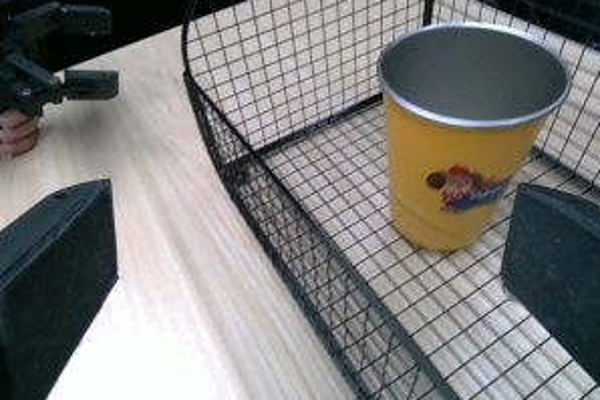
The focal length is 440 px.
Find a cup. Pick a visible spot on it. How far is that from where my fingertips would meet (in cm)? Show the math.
Where the fingertips would meet: pixel (299, 190), depth ≈ 11.2 cm
Cup: pixel (468, 139), depth ≈ 18.9 cm
Ahead = object depth − fingertip depth = 18.9 − 11.2 = 7.7 cm
Right of the fingertips ≈ 7.9 cm
Down from the fingertips ≈ -1.7 cm
Straight-line distance = √(ahead² + right² + down²) = √(7.7² + 7.9² + (-1.7)²) = 11.2 cm
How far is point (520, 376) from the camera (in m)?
0.22
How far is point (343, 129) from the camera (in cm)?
36.8
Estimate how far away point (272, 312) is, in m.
0.27
